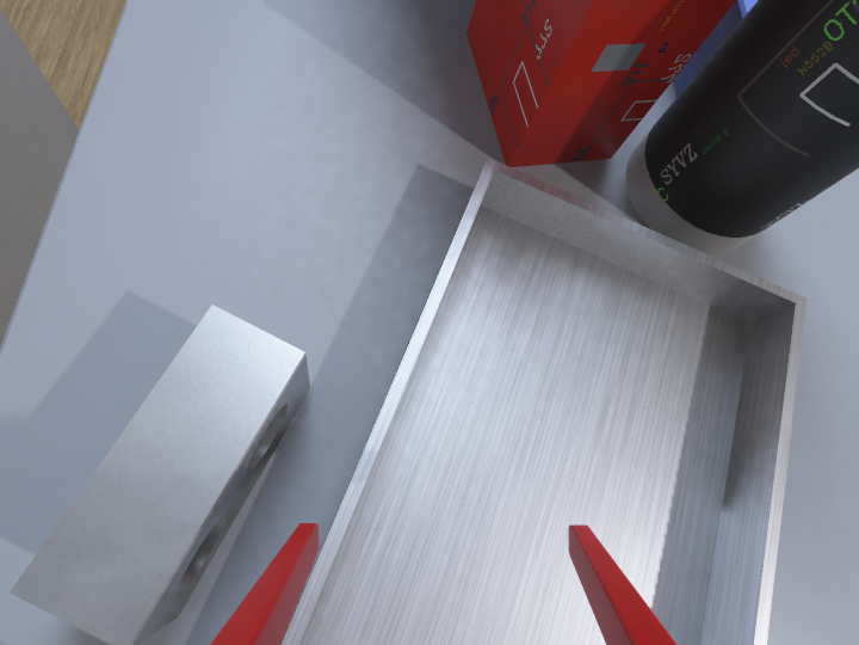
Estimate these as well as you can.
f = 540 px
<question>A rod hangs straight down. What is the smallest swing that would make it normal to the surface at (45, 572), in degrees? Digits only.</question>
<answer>0</answer>
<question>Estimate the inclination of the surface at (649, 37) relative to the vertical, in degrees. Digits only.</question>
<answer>0</answer>
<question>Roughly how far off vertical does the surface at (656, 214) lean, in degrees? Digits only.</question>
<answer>0</answer>
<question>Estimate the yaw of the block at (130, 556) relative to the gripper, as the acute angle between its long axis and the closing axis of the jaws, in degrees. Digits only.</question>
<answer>65</answer>
